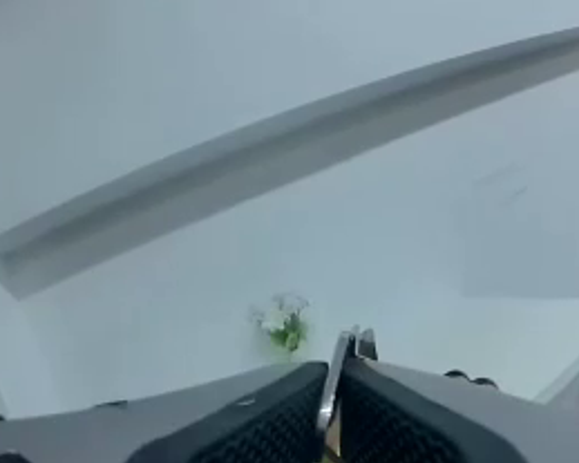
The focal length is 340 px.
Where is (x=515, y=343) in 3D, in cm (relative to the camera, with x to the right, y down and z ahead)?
(43.2, 23.1, 56.2)

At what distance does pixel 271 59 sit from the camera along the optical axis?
974 mm

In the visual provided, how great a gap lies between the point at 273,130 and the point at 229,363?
721 millimetres

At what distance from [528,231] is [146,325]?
1.336 m

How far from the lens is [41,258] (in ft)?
3.366

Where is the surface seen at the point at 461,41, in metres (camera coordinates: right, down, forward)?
(0.617, -0.694, 1.012)

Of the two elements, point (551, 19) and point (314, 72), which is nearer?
point (314, 72)

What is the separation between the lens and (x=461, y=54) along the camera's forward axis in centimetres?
100.1

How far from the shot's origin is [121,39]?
3.240ft

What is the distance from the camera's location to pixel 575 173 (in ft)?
3.617

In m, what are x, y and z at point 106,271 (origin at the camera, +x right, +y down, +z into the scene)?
(-0.575, 0.132, 1.024)

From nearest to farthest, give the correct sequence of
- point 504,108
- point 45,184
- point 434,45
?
point 45,184 < point 434,45 < point 504,108

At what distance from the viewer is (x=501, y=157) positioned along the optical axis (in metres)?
1.105

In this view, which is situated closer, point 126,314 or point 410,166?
point 126,314

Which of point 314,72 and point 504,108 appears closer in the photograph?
point 314,72

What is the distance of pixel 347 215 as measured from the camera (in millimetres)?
1061

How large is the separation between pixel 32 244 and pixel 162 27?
0.840 meters

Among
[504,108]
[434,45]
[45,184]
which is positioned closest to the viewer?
[45,184]

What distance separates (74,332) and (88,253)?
24.8 centimetres

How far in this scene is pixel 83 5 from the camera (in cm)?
101.8

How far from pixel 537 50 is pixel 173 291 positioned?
71.64 inches

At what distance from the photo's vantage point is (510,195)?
107.9cm

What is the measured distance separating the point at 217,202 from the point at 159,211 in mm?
188
